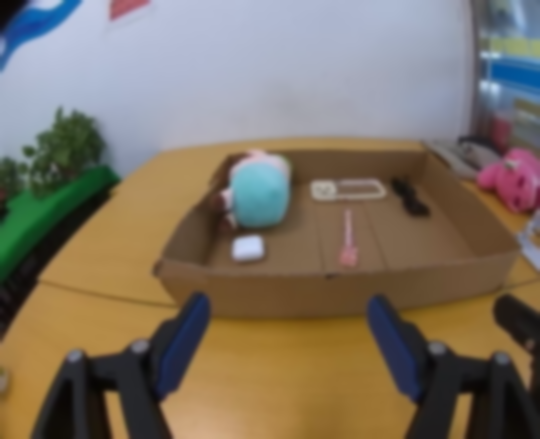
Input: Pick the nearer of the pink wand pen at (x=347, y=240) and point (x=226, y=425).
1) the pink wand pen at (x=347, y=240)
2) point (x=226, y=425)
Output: 2
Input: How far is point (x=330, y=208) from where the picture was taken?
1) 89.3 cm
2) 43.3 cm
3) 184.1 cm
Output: 2
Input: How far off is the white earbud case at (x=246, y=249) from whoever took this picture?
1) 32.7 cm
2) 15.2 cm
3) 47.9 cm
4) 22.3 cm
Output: 1
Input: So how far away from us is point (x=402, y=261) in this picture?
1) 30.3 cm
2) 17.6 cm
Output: 1
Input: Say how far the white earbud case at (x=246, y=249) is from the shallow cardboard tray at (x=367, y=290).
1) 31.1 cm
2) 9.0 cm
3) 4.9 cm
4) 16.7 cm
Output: 4
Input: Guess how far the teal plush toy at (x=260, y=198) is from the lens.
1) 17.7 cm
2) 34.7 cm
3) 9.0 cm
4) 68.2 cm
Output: 2
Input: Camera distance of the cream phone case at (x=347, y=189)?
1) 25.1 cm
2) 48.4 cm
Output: 2
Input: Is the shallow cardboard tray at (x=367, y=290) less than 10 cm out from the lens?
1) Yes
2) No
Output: 2
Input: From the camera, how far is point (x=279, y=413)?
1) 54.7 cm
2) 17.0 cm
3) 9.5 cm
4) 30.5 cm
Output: 2
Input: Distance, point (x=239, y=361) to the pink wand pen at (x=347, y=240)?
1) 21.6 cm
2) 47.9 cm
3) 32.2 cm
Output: 1
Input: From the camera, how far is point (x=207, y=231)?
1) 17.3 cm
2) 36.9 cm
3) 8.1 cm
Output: 2
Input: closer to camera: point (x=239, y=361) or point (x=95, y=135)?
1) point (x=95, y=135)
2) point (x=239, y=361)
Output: 2
